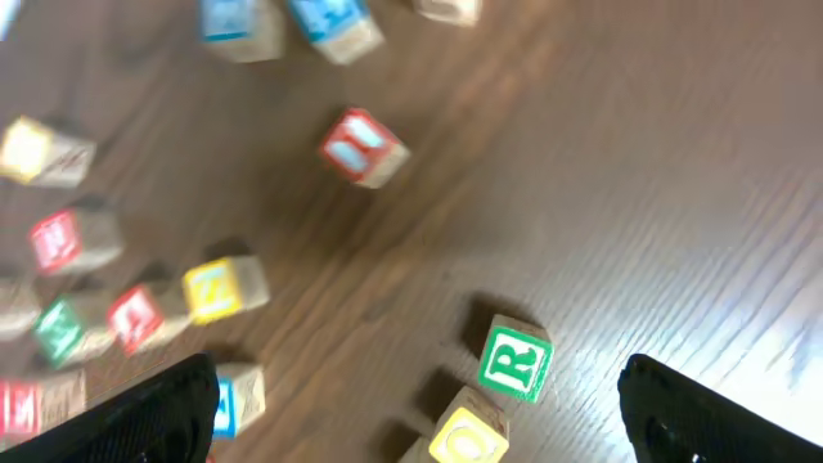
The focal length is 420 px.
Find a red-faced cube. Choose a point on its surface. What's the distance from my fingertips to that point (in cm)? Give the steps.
Where the fingertips would meet: pixel (410, 380), depth ≈ 9.5 cm
Red-faced cube: pixel (364, 149), depth ≈ 21.6 cm
Forward = object depth − fingertip depth = 21.6 − 9.5 = 12.1 cm
Right of the fingertips ≈ -2.5 cm
Down from the fingertips ≈ -7.6 cm
Total distance = √(forward² + right² + down²) = √(12.1² + (-2.5)² + (-7.6)²) = 14.5 cm
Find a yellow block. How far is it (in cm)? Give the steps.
Location: (210, 281)
Edge pixels: (204, 265), (220, 318)
Size in pixels = √((220 − 204)² + (318 − 265)²) = 55 px
Real size ≈ 3.1 cm
Distance = focal length × real size ÷ size in pixels = 420 × 3.1 ÷ 55 = 23.7 cm
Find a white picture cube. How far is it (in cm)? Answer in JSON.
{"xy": [46, 158], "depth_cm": 26.2}
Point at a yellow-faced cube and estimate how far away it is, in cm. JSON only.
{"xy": [470, 439], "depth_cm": 20.3}
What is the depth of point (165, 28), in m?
0.278
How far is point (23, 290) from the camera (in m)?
0.290
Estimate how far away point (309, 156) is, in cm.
25.5
